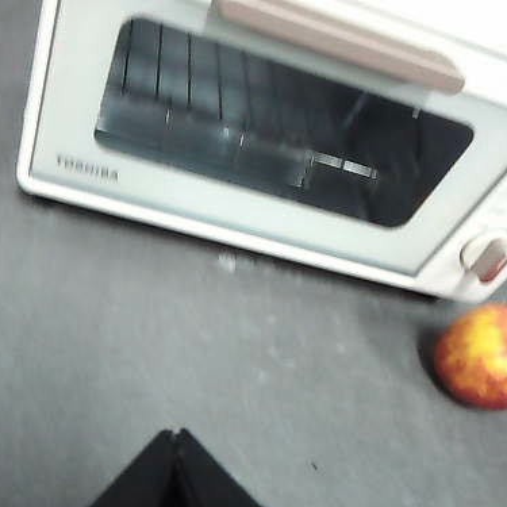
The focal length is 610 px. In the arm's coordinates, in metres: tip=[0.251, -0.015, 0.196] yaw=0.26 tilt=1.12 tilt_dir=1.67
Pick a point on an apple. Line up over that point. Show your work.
Apple: pixel (498, 354)
Going straight down, the gripper lands: below the picture
Offset right in the picture ≈ 0.271 m
Offset up in the picture ≈ 0.201 m
Picture right, in the arm's axes = (cos(yaw), sin(yaw)) = (cos(0.26), sin(0.26)) = (0.966, 0.257)
Picture up, in the arm's axes = (-sin(yaw), cos(yaw)) = (-0.257, 0.966)
Move = offset right * picture right + offset up * picture up = 0.271 * (0.966, 0.257) + 0.201 * (-0.257, 0.966) = (0.210, 0.264) m
New position = tip + move = (0.251, -0.015) + (0.210, 0.264) = (0.461, 0.249) m
Length of the move = sqrt(0.210^2 + 0.264^2) = 0.337 m
Already lined up (within 0.02 m)? 0.337 >= 0.02, so no
